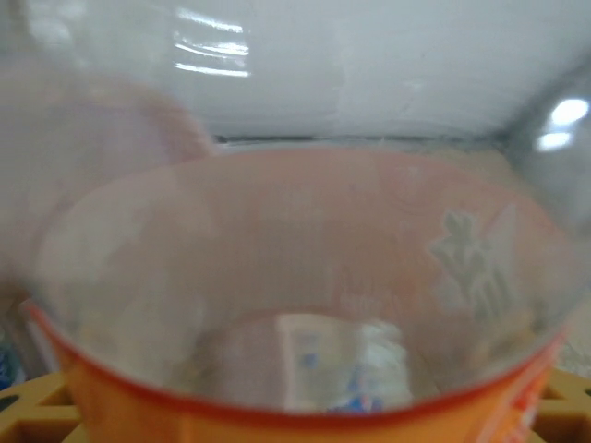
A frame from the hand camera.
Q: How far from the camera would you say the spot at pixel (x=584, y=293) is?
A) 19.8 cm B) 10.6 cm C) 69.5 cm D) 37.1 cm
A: C) 69.5 cm
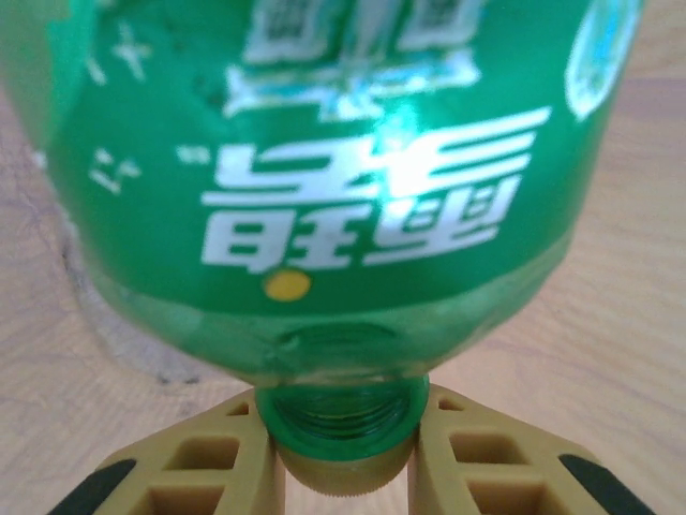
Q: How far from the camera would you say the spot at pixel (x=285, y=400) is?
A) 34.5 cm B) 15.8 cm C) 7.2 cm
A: C) 7.2 cm
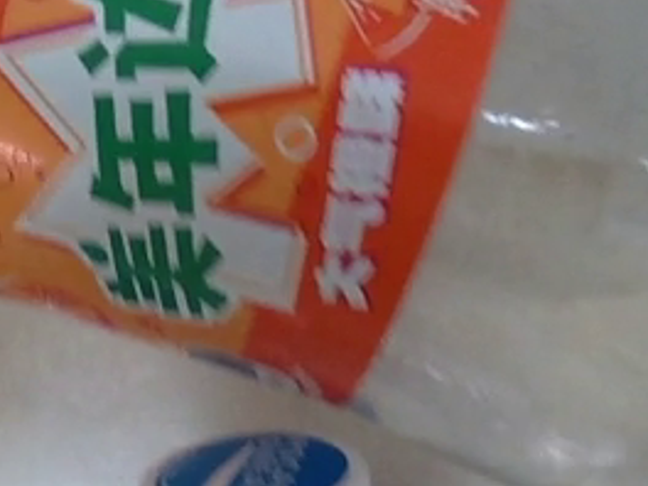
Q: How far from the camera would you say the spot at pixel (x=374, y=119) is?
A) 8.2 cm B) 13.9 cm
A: A) 8.2 cm
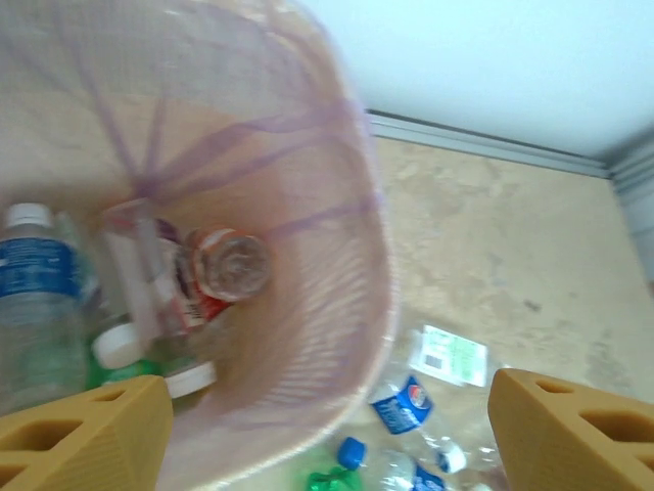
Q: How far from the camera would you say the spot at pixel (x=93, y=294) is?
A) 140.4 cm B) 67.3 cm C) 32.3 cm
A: C) 32.3 cm
